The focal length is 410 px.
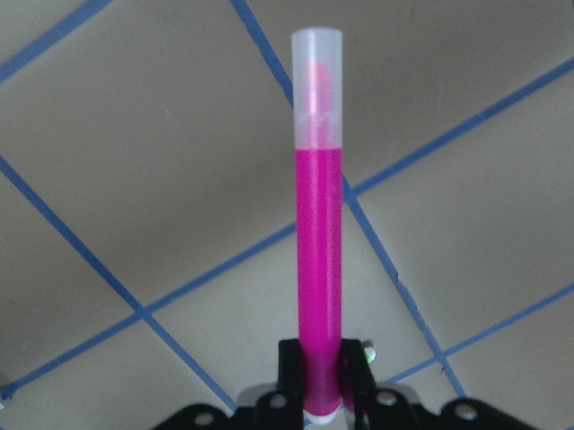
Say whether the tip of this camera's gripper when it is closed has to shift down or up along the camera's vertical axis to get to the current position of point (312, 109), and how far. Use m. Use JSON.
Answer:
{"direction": "up", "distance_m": 0.093}

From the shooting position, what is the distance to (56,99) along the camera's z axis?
1.089 feet

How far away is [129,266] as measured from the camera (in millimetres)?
399

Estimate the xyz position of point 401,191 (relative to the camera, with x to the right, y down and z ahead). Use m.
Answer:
(0.103, -0.020, 0.391)

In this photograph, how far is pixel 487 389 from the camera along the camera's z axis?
511mm

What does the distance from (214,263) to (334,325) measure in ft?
0.910

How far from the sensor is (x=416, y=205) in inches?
15.70

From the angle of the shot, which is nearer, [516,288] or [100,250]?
[100,250]

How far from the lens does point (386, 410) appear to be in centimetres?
10.9

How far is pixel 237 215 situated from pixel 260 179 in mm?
42

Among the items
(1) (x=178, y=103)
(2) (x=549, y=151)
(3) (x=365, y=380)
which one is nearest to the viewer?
(3) (x=365, y=380)

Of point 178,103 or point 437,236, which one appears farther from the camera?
point 437,236

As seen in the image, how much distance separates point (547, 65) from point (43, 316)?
0.526 meters

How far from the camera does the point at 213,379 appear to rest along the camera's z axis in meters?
0.467

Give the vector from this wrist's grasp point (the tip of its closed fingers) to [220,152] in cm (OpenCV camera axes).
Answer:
(-7.4, -11.2, 20.2)

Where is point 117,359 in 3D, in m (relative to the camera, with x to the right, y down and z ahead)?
(-0.187, 0.158, 0.444)

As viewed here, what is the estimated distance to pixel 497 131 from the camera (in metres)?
0.375

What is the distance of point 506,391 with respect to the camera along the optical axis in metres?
0.516

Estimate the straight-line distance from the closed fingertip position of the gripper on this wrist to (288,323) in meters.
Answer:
0.291

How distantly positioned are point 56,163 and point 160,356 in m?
0.226

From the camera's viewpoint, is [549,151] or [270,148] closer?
[270,148]

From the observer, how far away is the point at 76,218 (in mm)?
374

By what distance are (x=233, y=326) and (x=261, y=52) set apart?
0.274 metres

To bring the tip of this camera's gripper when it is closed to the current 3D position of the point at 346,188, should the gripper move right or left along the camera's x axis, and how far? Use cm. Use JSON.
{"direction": "right", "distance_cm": 4.0}

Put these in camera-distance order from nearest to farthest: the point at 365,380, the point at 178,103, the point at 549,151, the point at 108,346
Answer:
1. the point at 365,380
2. the point at 178,103
3. the point at 549,151
4. the point at 108,346

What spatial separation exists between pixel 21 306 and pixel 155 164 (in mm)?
206

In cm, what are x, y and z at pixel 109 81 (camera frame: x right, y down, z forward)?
(-14.5, -10.5, 33.0)
